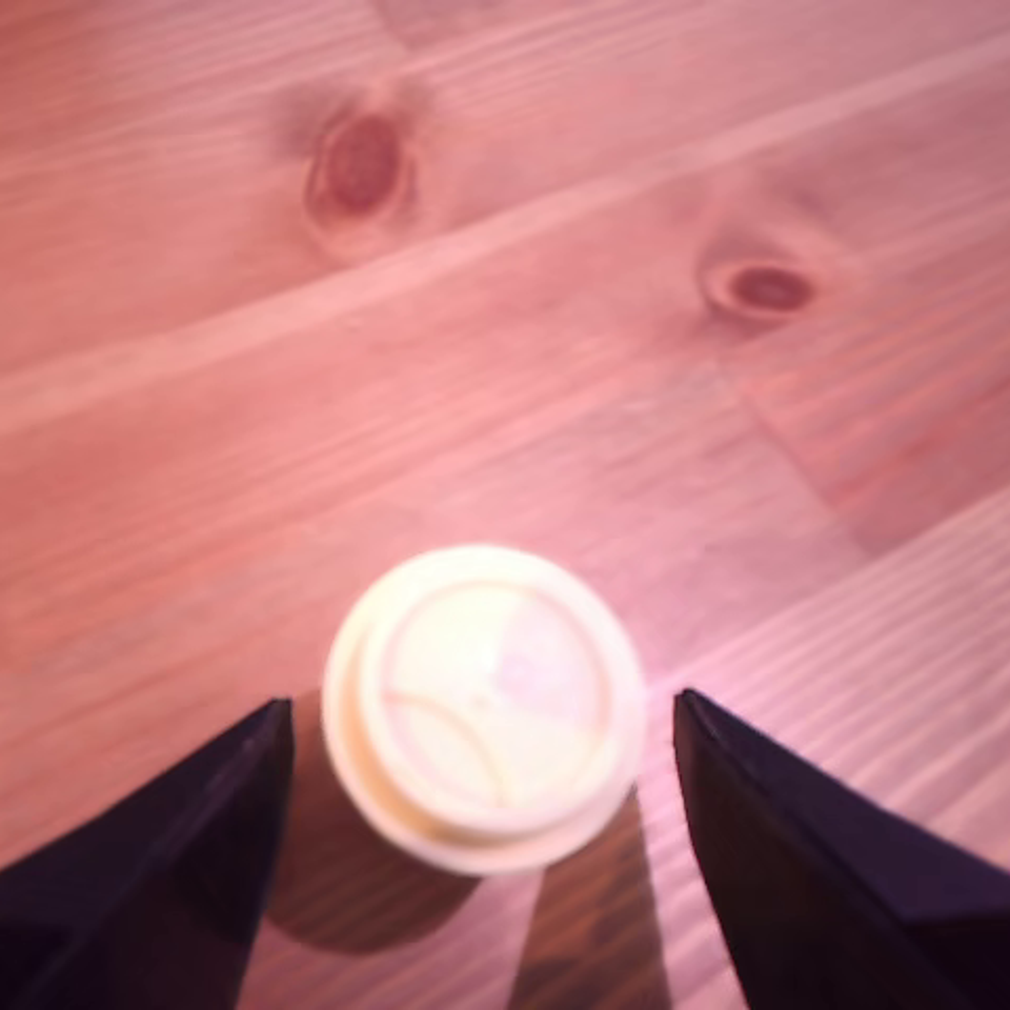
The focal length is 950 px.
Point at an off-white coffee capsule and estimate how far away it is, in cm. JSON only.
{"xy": [482, 705], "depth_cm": 10.4}
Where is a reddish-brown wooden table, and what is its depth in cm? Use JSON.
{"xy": [81, 316], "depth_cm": 16.8}
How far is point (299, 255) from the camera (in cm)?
17.9
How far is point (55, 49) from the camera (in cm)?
19.4
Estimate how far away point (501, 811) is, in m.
0.099
